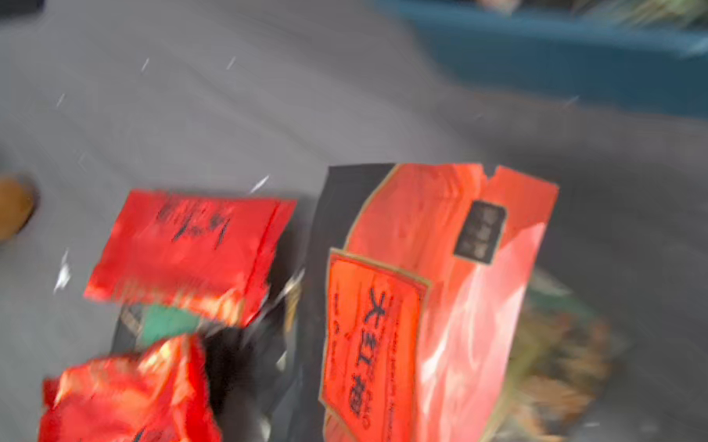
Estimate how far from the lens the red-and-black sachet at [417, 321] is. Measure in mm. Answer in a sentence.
Looking through the camera, the red-and-black sachet at [417, 321] is about 90 mm away.

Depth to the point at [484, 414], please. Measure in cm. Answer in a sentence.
The range from the camera to the point at [484, 414] is 7.8 cm.

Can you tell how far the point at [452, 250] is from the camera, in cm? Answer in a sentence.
Relative to the camera, the point at [452, 250] sits at a depth of 8.7 cm.

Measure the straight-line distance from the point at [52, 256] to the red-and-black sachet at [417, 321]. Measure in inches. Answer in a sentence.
From the point at [52, 256] to the red-and-black sachet at [417, 321] it is 11.9 in.

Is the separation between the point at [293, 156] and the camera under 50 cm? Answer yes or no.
yes

